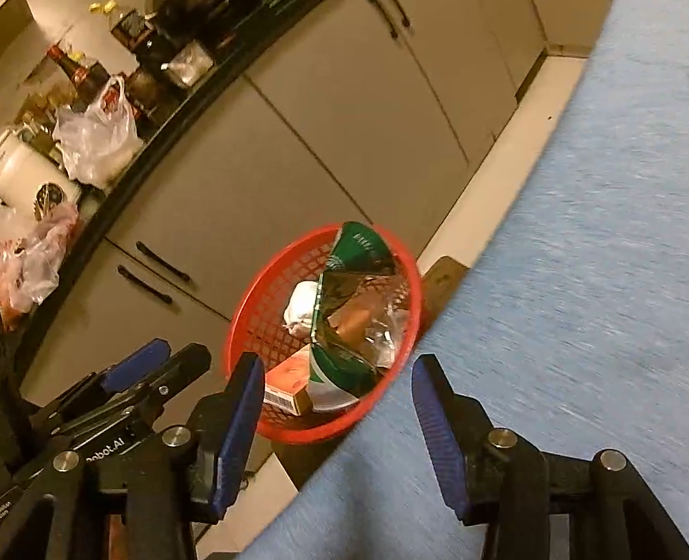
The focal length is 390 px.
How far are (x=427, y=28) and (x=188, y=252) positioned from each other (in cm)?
81.2

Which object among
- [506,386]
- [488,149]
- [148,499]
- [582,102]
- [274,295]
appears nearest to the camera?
[148,499]

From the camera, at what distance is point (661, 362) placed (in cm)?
12.1

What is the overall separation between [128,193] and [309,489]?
1.936 feet

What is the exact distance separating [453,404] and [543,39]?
5.598 ft

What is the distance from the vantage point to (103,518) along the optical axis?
0.198 feet

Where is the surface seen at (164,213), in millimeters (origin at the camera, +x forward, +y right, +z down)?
(639, -325, -117)

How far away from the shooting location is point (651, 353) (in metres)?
0.125

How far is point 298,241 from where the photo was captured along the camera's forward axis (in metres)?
0.393

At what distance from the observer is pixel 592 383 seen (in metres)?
0.136

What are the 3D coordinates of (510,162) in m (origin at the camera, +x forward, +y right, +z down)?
(1.145, 0.547, -0.380)

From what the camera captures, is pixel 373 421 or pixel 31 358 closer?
pixel 373 421

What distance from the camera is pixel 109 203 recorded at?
0.563 meters

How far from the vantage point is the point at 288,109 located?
714 millimetres

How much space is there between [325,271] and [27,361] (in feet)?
2.196

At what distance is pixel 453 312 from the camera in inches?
7.54

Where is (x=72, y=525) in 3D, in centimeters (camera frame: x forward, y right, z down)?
(4.7, -4.9, 4.6)

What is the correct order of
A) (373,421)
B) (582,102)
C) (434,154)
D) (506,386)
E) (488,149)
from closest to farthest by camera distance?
1. (506,386)
2. (373,421)
3. (582,102)
4. (434,154)
5. (488,149)

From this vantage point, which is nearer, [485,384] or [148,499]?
[148,499]

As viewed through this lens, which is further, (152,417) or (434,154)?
(434,154)

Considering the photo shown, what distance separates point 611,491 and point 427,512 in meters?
0.108

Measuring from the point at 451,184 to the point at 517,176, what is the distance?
0.726ft

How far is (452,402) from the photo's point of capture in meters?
0.094
